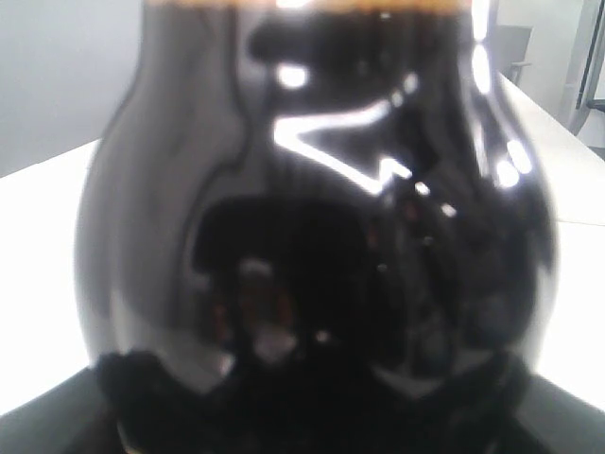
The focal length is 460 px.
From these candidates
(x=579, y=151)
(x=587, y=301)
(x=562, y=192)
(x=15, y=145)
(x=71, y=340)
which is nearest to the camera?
(x=71, y=340)

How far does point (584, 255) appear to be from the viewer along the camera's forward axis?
0.370 m

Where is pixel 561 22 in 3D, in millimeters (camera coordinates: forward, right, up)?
(1751, 973, 685)

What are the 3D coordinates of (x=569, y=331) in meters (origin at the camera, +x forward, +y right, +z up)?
(0.286, 0.163, -0.076)

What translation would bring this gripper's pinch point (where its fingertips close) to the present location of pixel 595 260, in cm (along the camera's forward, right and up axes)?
(24.3, 22.5, -1.0)

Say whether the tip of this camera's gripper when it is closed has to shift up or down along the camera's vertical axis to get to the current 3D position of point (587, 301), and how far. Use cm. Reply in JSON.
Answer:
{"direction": "down", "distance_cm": 3.2}

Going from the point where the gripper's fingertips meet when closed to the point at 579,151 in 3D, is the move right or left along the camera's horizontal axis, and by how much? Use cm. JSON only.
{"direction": "right", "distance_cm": 36.9}

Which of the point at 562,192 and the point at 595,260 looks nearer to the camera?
the point at 595,260

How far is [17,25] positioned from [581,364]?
100.4 centimetres

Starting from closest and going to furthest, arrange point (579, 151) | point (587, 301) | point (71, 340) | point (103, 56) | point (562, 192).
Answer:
point (71, 340) < point (587, 301) < point (562, 192) < point (579, 151) < point (103, 56)

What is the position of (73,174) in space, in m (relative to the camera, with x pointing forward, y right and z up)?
(0.505, -0.245, 0.034)

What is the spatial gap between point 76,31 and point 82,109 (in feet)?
0.531

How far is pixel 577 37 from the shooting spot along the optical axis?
1757 mm

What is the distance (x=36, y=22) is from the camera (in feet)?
2.970

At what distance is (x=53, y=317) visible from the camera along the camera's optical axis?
0.283 metres

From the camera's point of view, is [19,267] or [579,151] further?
[579,151]

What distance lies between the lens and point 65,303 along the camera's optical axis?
0.970ft

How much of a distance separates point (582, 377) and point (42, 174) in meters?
0.513

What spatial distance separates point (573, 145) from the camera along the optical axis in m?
0.660

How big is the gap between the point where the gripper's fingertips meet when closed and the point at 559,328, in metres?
0.234

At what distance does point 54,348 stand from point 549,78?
2.007 m

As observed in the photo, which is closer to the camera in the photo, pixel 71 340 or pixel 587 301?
pixel 71 340

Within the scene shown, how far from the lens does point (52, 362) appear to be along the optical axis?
9.76 inches

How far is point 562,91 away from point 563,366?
1.888m

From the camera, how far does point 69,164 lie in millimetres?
533

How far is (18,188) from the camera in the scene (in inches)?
18.27

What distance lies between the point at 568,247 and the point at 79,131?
995 millimetres
